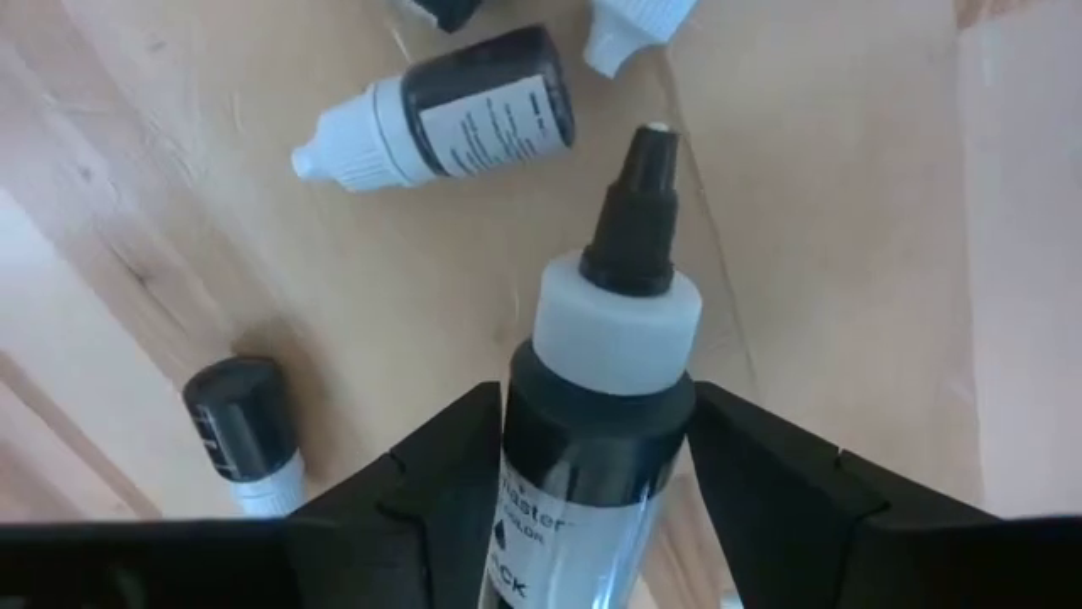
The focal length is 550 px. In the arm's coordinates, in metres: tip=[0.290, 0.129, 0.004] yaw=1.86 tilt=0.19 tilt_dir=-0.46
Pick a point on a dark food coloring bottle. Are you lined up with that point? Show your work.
Dark food coloring bottle: at (602, 391)
Spot straight below the gripper: (595, 401)
Offset right in the picture ≈ 0.001 m
Offset up in the picture ≈ 0.016 m
Picture right, in the arm's axes = (cos(yaw), sin(yaw)) = (cos(1.86), sin(1.86)) = (-0.285, 0.958)
Picture up, in the arm's axes = (-sin(yaw), cos(yaw)) = (-0.958, -0.285)
Move = offset right * picture right + offset up * picture up = 0.001 * (-0.285, 0.958) + 0.016 * (-0.958, -0.285) = (-0.016, -0.004) m
Goal = tip + move = (0.290, 0.129) + (-0.016, -0.004) = (0.274, 0.125) m
Length of the move = sqrt((-0.016)^2 + (-0.004)^2) = 0.016 m
Lined up (within 0.02 m)? 0.016 < 0.02, so yes
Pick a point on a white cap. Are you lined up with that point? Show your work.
White cap: at (362, 153)
Spot straight below the gripper: (595, 401)
Offset right in the picture ≈ -0.040 m
Offset up in the picture ≈ 0.048 m
Picture right, in the arm's axes = (cos(yaw), sin(yaw)) = (cos(1.86), sin(1.86)) = (-0.285, 0.958)
Picture up, in the arm's axes = (-sin(yaw), cos(yaw)) = (-0.958, -0.285)
Move = offset right * picture right + offset up * picture up = -0.040 * (-0.285, 0.958) + 0.048 * (-0.958, -0.285) = (-0.035, -0.052) m
Goal = tip + move = (0.290, 0.129) + (-0.035, -0.052) = (0.255, 0.077) m
Length of the move = sqrt((-0.035)^2 + (-0.052)^2) = 0.063 m
Lined up (within 0.02 m)? 0.063 >= 0.02, so no
